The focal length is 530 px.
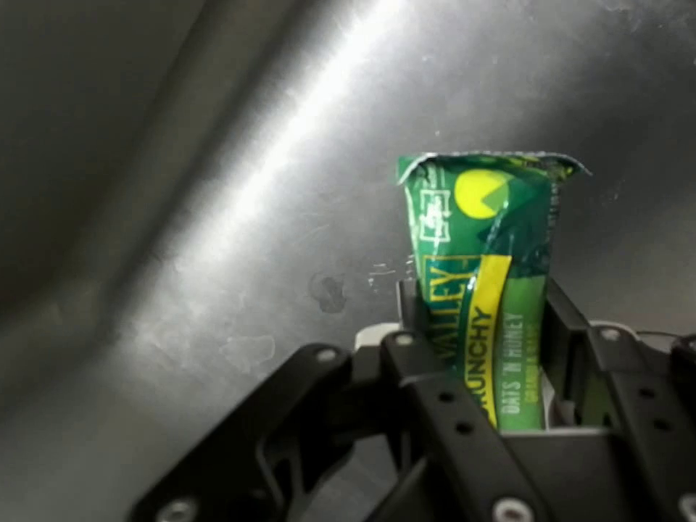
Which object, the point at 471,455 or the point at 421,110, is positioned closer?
the point at 471,455

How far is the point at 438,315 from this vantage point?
144 mm

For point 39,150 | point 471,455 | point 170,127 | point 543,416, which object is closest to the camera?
point 471,455

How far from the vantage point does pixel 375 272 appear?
0.875 feet

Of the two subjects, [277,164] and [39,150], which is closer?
[39,150]

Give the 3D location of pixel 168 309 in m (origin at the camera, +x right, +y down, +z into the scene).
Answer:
(-0.101, 0.027, 0.307)

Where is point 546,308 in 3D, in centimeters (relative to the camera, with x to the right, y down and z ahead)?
(5.6, 1.3, 14.5)

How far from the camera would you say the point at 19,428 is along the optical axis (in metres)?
0.261

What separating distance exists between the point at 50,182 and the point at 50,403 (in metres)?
0.125

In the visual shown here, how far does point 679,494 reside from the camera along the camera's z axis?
6.9 centimetres

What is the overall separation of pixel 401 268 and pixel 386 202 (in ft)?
0.114

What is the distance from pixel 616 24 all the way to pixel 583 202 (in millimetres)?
71

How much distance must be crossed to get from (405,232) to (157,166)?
124 millimetres

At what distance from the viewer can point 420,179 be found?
0.137m

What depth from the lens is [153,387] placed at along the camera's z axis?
12.65 inches

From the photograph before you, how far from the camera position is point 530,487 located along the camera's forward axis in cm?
7.2

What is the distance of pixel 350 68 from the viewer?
22.8 cm

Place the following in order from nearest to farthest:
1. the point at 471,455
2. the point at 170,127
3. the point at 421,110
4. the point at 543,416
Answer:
the point at 471,455 → the point at 543,416 → the point at 421,110 → the point at 170,127

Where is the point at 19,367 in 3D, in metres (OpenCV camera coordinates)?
(-0.160, 0.052, 0.271)

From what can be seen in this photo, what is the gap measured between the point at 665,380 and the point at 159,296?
0.869 feet

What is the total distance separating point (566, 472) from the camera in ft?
0.275

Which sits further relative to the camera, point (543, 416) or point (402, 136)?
point (402, 136)

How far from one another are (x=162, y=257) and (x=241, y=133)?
0.087 m
